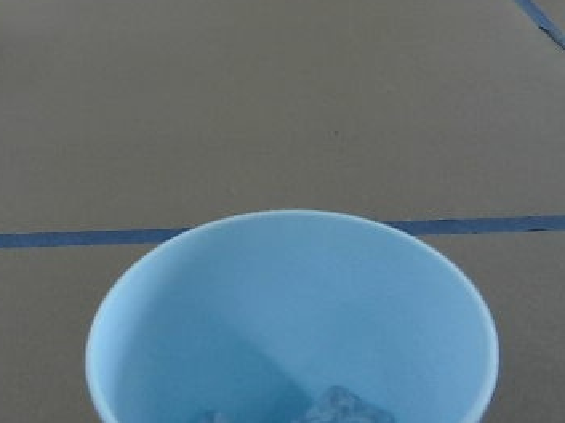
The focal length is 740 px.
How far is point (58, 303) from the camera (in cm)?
28.4
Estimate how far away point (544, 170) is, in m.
0.338
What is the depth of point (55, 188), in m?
0.352
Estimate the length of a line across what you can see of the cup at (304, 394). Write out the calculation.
Physical span ≈ 6.9 cm
Edges: (90, 394), (490, 394)
Span in the image = 490 - 90 = 400 px
